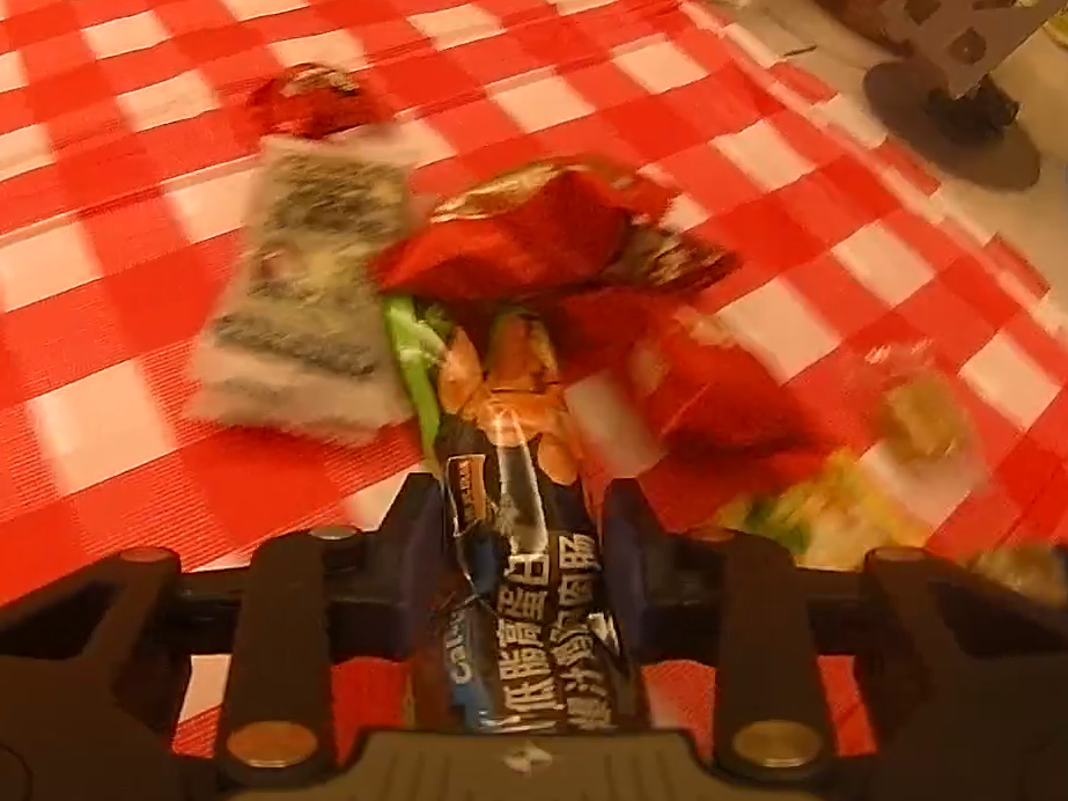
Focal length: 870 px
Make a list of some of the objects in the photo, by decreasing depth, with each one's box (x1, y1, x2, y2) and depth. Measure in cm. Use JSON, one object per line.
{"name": "red candy wrapper", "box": [251, 63, 386, 140], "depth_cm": 24.9}
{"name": "red candy wrapper", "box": [375, 157, 675, 303], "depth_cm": 18.8}
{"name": "clear tea bag packet", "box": [189, 137, 411, 442], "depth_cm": 18.2}
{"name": "red candy wrapper", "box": [626, 307, 812, 455], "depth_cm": 18.1}
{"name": "yellow snack packet", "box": [716, 448, 931, 571], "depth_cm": 18.0}

